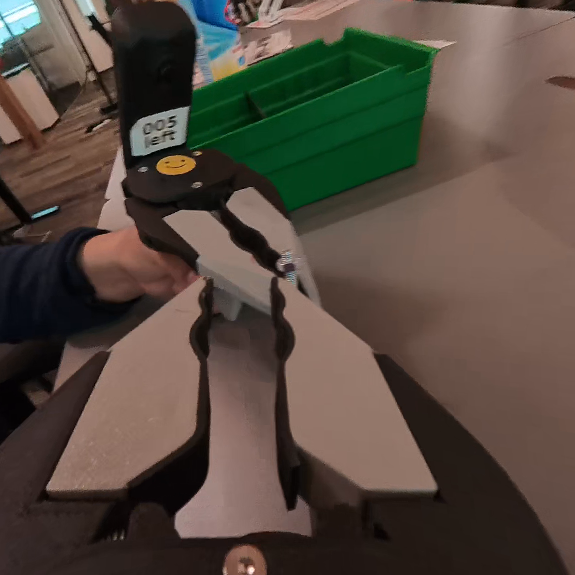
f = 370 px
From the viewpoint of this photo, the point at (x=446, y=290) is 0.280 metres away.
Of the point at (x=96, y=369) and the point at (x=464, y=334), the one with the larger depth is the point at (x=464, y=334).
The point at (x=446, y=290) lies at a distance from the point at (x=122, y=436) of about 0.258 metres.
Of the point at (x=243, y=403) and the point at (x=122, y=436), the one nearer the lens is the point at (x=122, y=436).
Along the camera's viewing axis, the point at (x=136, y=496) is 0.058 metres out.
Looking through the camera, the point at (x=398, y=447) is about 0.072 metres away.
